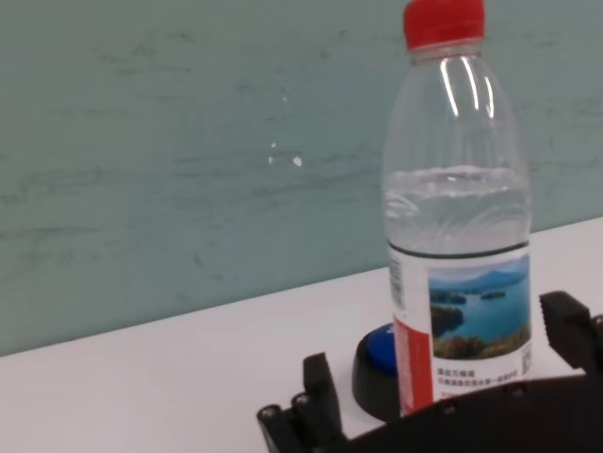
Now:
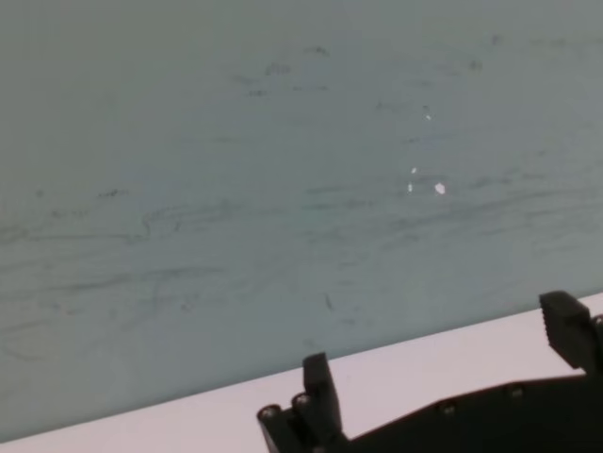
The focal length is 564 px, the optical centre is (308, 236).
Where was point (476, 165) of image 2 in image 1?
[328, 143]
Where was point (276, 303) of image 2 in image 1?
[148, 260]
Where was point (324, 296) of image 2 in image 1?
[193, 255]
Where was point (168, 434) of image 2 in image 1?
[41, 372]
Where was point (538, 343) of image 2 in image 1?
[374, 294]
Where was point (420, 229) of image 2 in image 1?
[280, 198]
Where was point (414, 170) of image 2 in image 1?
[273, 145]
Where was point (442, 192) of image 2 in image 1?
[299, 164]
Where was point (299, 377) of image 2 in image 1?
[168, 325]
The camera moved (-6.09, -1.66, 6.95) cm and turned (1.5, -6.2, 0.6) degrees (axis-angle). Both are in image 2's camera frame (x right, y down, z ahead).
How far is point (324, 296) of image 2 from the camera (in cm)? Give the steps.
In image 1: (193, 255)
Lens distortion: small
With the camera's turn undone = (193, 255) rotated by (-1.5, 6.2, -0.6) degrees = (256, 270)
Parallax in x = 256 - 324 = -68 px
Pixels from centre = 256 - 308 = -52 px
Depth = (focal length * move right - pixels from centre * move ahead) / parallax = (564 * (-6.09) - (-52) * 6.95) / (-68) = (-3434.76 - (-361.4)) / (-68) = -3073.36 / (-68) = 45.2 cm
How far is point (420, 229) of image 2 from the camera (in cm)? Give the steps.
In image 1: (280, 198)
Lens distortion: small
With the camera's turn undone = (280, 198) rotated by (-1.5, 6.2, -0.6) degrees = (341, 213)
Parallax in x = 341 - 420 = -79 px
Pixels from centre = 341 - 308 = 33 px
Depth = (focal length * move right - pixels from centre * move ahead) / parallax = (564 * (-6.09) - 33 * 6.95) / (-79) = (-3434.76 - 229.35) / (-79) = -3664.11 / (-79) = 46.4 cm
